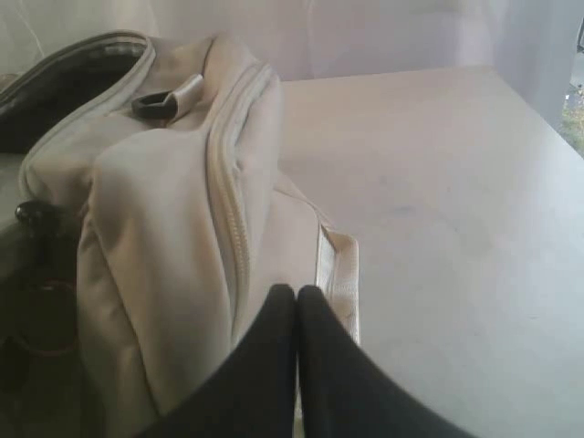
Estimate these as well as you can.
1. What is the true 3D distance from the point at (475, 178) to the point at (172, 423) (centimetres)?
44.2 cm
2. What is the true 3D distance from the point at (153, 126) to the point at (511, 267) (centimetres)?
28.2 cm
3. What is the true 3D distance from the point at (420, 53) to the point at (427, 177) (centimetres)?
37.2 cm
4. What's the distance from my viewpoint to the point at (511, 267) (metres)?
0.348 m
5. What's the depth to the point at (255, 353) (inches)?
3.2 in
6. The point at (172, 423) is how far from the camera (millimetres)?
61 mm
